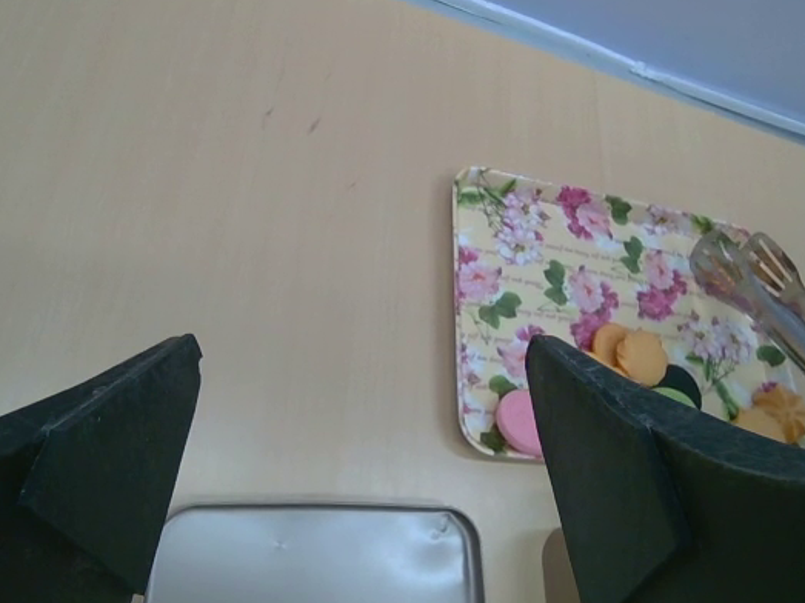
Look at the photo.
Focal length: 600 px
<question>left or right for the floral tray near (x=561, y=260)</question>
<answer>right</answer>
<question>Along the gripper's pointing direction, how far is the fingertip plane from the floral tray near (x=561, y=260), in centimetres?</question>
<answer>about 22.2 cm</answer>
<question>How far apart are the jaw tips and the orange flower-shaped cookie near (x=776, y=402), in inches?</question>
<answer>about 17.4 in</answer>
